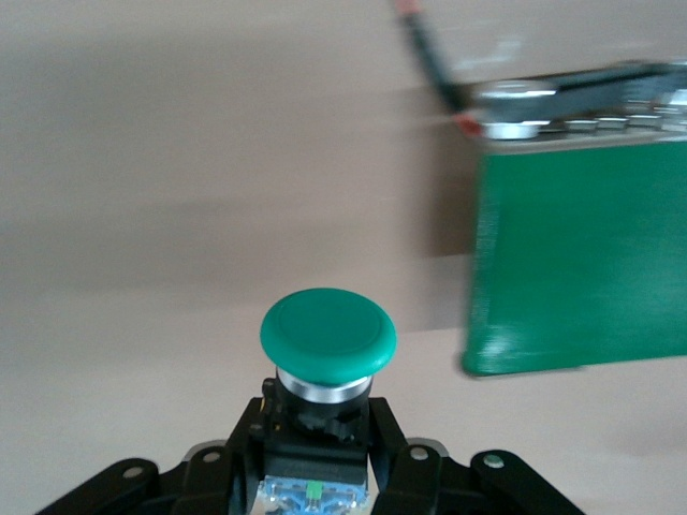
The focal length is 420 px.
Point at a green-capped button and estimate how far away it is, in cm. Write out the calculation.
Pixel: (325, 335)
Opposite edges: (261, 336), (395, 336)
Size in pixels = 395 - 261 = 134 px
Physical size ≈ 3.7 cm
Distance = focal length * physical size / size in pixels = 420 * 3.7 / 134 = 11.6 cm
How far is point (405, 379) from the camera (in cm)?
37.1
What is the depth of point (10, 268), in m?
0.28
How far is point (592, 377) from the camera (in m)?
0.39
